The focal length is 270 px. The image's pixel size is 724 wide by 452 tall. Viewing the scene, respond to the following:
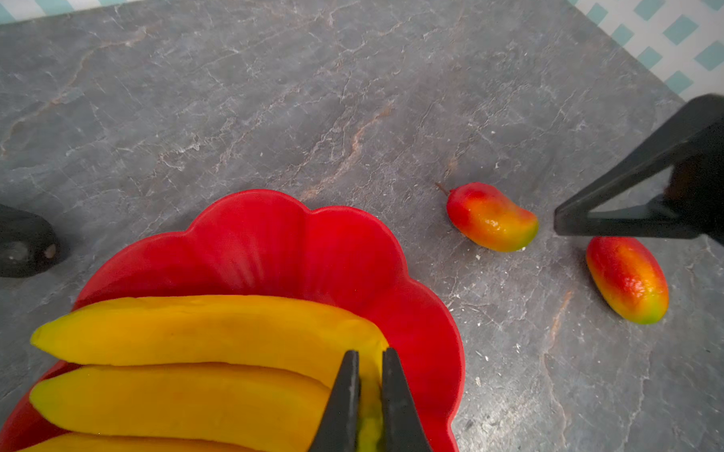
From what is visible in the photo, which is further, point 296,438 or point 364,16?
point 364,16

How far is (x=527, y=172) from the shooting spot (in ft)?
1.041

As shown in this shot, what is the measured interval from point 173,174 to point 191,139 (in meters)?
0.041

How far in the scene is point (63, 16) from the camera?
313 millimetres

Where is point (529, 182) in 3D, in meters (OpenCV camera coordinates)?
(0.197, -0.048, 0.312)

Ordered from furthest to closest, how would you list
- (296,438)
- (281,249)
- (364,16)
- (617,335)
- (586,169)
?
(364,16), (586,169), (617,335), (281,249), (296,438)

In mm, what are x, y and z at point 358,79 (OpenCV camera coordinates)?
(-4, -176, 337)

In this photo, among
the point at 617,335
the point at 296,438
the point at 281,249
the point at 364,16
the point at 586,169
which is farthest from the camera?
the point at 364,16

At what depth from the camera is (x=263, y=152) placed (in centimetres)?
28.1

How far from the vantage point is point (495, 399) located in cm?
22.5

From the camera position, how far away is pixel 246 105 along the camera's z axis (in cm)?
30.1

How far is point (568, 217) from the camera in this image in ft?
0.447

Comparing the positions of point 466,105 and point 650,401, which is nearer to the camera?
point 650,401

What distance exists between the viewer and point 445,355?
17.0 cm

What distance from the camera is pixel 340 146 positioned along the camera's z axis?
0.297 meters

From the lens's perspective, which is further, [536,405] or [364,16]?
[364,16]

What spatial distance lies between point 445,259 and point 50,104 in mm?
422

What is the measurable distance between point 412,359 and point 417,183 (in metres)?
0.168

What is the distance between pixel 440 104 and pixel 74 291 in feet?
1.313

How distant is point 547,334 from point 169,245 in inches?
12.50

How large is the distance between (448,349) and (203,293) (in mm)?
176

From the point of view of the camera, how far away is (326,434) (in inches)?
2.45

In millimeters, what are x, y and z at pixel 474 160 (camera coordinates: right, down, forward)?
(133, -73, 314)
